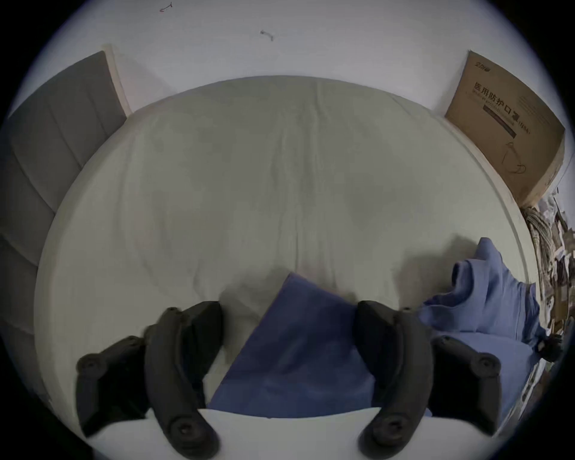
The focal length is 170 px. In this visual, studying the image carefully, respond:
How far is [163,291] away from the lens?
0.306 feet

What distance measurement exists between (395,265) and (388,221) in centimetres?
3.8

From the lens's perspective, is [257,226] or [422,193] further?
[422,193]

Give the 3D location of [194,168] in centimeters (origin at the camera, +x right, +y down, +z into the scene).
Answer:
(-9.6, -6.4, 15.0)

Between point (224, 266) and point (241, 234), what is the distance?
25 millimetres

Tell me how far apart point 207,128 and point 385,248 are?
0.260m

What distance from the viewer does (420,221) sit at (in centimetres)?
12.7

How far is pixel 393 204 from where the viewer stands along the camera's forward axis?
0.135 meters

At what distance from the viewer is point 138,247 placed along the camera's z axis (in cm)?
10.4

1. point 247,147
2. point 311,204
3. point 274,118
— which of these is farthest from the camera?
point 274,118

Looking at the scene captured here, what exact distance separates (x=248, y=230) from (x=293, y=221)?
0.106 feet

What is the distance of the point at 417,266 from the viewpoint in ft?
0.351

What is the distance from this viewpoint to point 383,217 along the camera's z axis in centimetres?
12.7

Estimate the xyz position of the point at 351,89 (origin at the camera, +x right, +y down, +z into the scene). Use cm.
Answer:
(18.8, -41.7, 36.4)

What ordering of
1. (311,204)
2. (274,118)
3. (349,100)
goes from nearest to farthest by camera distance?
(311,204), (274,118), (349,100)

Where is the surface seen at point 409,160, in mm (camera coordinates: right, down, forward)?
(162, -94, 178)

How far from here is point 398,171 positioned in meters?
0.162

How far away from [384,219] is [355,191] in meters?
0.035

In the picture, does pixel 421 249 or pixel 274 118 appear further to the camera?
pixel 274 118

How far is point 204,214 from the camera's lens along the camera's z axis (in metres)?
0.122

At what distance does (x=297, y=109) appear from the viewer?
0.231 meters

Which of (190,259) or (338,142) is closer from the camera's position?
(190,259)

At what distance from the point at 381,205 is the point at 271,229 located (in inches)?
3.80
